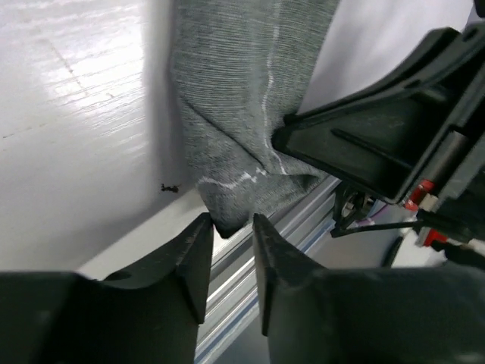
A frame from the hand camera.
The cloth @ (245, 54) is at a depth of twelve centimetres.
